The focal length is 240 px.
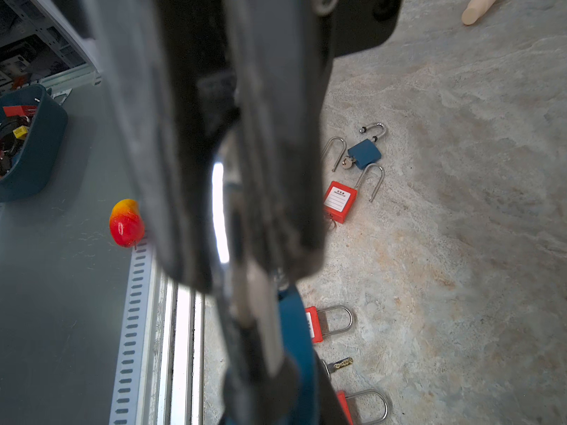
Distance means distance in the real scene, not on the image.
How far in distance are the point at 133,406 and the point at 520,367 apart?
46.0 cm

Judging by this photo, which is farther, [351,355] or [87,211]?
[87,211]

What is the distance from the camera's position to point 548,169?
327 millimetres

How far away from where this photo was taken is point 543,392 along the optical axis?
238 millimetres

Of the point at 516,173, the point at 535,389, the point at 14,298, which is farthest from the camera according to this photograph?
the point at 14,298

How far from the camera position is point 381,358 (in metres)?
0.272

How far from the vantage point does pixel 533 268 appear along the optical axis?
28.4 cm

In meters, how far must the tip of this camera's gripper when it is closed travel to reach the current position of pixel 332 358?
0.229

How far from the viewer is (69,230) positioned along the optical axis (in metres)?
0.435

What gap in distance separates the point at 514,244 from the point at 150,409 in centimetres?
49.7

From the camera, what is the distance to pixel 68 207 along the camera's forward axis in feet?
1.504

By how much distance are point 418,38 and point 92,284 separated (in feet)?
2.284

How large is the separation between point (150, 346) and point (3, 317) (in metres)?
0.305

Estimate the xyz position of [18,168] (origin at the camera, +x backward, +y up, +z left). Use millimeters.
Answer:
(-439, 78, 500)

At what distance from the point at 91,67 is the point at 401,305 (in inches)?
34.39

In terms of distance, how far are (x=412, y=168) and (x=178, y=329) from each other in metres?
0.403

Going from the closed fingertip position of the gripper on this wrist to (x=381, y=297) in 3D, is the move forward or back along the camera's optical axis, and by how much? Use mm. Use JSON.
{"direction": "forward", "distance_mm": 209}

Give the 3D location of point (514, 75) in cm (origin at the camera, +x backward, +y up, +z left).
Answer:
(-39.3, 19.3, -35.0)

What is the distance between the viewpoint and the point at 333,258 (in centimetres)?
33.0

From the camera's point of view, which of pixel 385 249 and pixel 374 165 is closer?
pixel 385 249

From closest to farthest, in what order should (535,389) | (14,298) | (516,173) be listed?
(535,389)
(516,173)
(14,298)

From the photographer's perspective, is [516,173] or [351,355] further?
[516,173]

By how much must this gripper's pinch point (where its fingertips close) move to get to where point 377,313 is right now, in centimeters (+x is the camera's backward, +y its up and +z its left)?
(-20.2, -6.2, -12.0)

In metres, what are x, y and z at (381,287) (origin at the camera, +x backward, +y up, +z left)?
(-0.304, -0.091, -0.124)

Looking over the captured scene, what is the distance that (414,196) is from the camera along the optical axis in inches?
13.55

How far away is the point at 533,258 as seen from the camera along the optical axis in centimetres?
28.8

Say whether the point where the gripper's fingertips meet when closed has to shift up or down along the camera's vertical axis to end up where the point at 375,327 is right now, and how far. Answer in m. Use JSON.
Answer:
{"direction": "down", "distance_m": 0.076}
